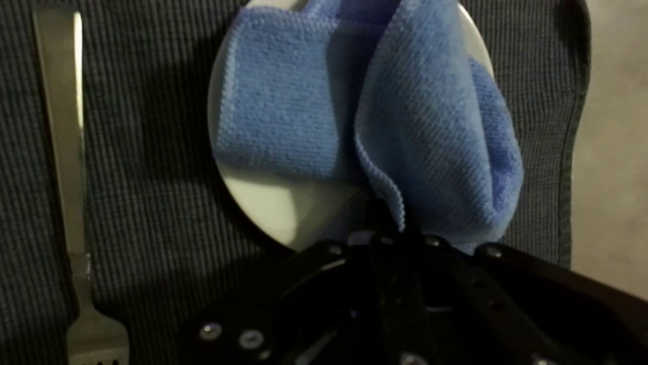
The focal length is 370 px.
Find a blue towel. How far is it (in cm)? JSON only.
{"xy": [363, 104], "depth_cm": 14.3}
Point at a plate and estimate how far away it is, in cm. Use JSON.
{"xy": [291, 206], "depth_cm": 17.6}
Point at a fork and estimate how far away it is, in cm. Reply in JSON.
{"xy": [97, 335], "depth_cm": 17.1}
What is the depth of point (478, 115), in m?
0.133
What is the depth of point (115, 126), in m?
0.161
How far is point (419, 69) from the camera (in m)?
0.127
